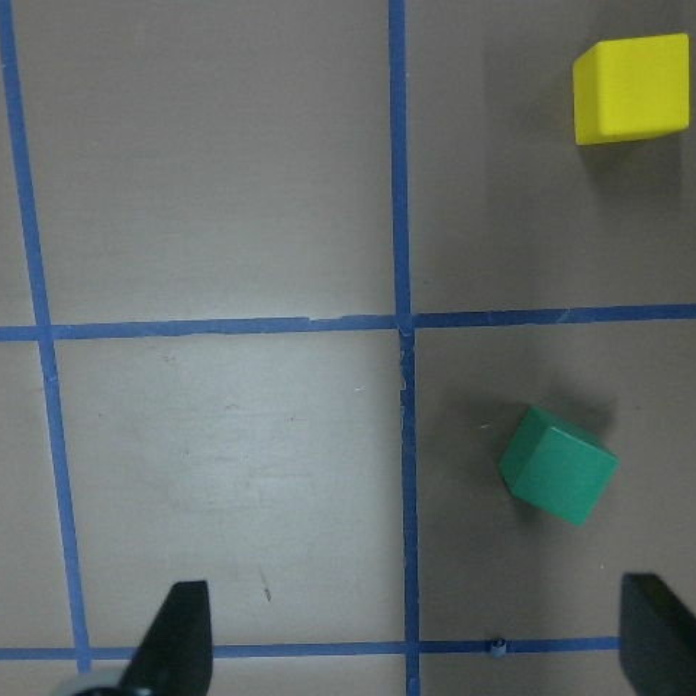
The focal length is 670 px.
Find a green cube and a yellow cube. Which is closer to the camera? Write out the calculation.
Green cube: at (557, 464), depth ≈ 40.7 cm
Yellow cube: at (634, 86), depth ≈ 36.6 cm
Comparison: 36.6 < 40.7
Closer to the camera: yellow cube
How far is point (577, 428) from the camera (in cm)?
44.5
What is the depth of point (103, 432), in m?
0.459
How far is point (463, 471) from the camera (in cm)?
46.1
